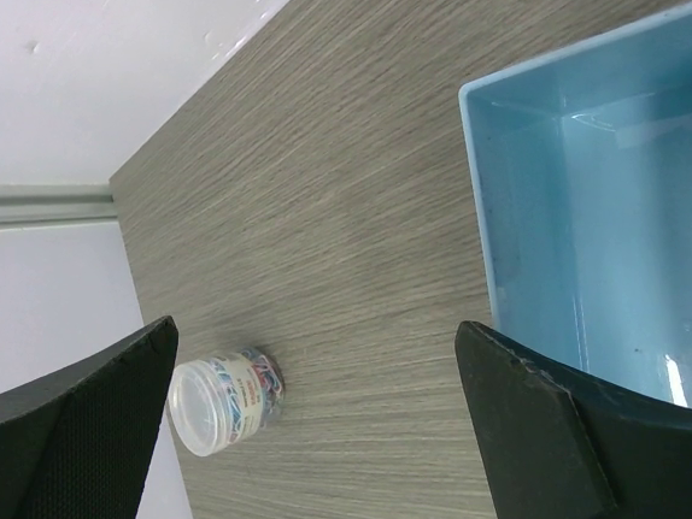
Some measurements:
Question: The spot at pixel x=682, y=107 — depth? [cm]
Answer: 15.6 cm or so.

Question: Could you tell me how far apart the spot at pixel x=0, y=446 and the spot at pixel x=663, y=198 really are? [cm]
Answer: Roughly 19.3 cm.

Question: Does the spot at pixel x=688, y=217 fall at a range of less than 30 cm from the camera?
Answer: yep

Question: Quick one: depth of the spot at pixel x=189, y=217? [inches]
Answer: Depth: 14.4 in.

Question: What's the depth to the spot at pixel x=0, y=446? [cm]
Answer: Roughly 6.5 cm from the viewpoint.

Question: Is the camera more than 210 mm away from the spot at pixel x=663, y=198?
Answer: nope

